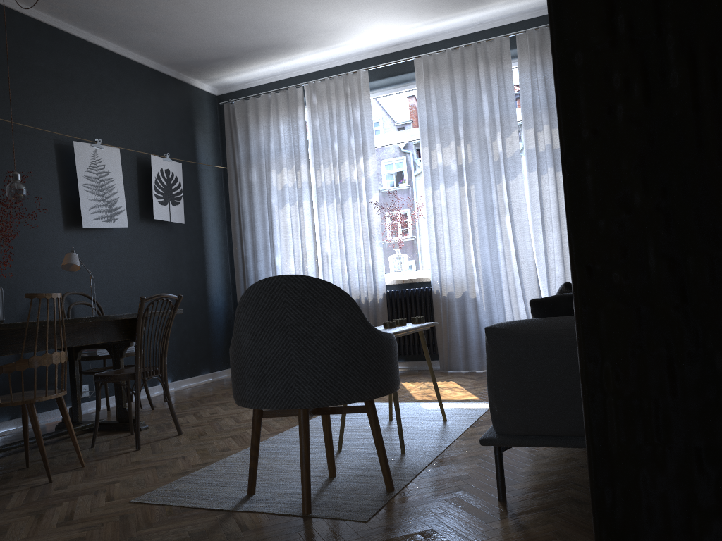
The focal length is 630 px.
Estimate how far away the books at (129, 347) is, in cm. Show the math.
Endpoints: (85, 350), (134, 343)
Physical size ~ 35.7 cm
Apparent size = sqrt((134 - 85)**2 + (350 - 343)**2) = 49 px
Depth = focal length * physical size / apparent size = 630 * 35.7 / 49 = 459.0 cm
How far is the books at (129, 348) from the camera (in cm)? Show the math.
Endpoints: (84, 349), (134, 347)
Physical size ~ 36.4 cm
Apparent size = sqrt((134 - 84)**2 + (349 - 347)**2) = 50 px
Depth = focal length * physical size / apparent size = 630 * 36.4 / 50 = 458.6 cm
